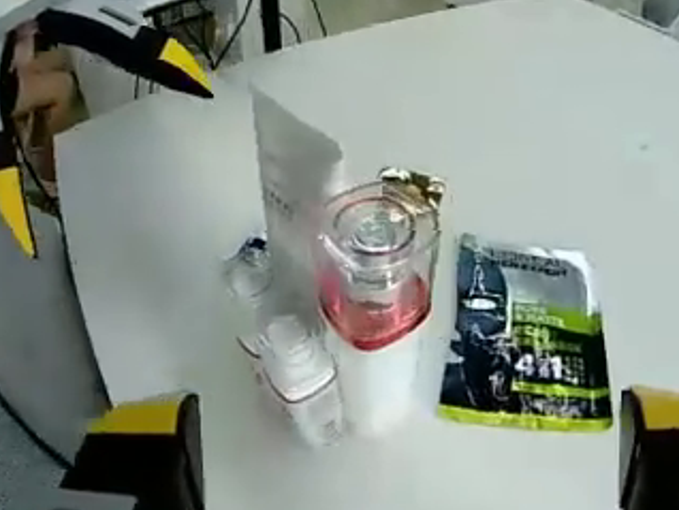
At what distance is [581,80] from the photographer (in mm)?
550

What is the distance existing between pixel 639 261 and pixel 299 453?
31.1cm

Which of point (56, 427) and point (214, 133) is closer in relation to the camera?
point (56, 427)

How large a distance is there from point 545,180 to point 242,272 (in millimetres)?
330

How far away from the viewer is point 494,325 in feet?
0.980

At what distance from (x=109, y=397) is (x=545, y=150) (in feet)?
1.526

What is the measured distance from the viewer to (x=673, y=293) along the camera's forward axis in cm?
30.0

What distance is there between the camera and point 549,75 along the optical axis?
1.822 feet

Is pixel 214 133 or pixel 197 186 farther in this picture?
pixel 214 133

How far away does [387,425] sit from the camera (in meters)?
0.252

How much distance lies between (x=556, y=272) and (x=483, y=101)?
0.270 m

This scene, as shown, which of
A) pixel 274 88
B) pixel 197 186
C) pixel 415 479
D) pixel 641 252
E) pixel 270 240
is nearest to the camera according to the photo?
pixel 270 240

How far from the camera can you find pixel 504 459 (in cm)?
23.8

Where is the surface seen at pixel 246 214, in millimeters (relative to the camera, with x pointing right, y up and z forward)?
(-82, 34, 388)

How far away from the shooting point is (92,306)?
326mm

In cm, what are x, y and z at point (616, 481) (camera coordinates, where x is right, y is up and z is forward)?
(16.1, -14.8, 21.4)

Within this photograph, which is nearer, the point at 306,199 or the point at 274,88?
the point at 306,199

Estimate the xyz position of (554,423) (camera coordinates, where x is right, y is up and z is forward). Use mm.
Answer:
(129, -111, 247)

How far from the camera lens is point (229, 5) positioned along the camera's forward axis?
1863 mm

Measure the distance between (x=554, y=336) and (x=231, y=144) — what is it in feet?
1.183

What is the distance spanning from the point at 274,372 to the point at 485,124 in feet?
1.287

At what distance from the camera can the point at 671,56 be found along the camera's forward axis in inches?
25.35

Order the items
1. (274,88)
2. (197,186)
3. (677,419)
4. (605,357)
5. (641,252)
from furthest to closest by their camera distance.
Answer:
(274,88) > (197,186) > (641,252) > (605,357) > (677,419)
